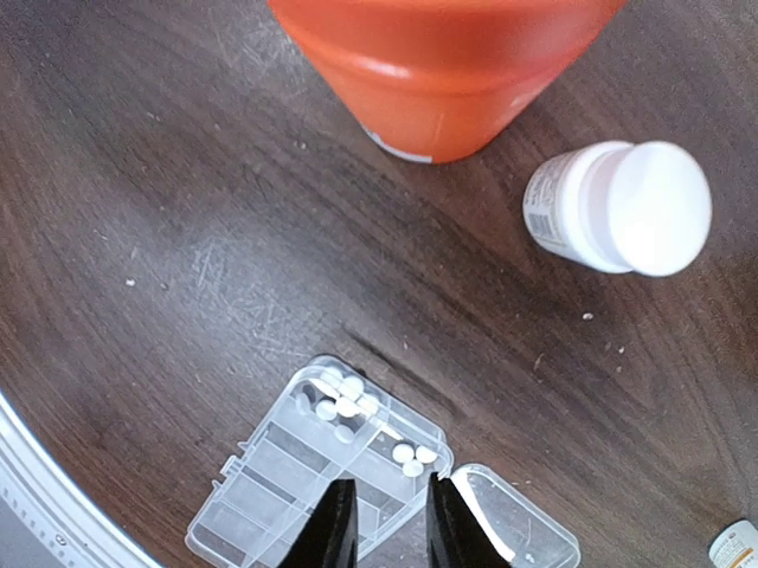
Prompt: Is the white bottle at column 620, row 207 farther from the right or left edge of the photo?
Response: left

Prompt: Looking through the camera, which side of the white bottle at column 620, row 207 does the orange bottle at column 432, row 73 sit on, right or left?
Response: left

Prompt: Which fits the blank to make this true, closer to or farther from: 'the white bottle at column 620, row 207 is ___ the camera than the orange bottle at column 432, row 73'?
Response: farther from

